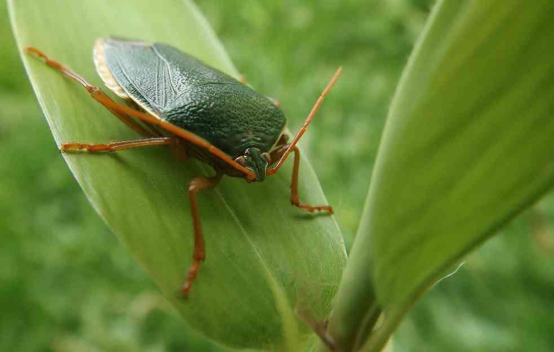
(1) Let me know the depth of the green shield bug at column 190, row 118.
Solution: 3 cm.
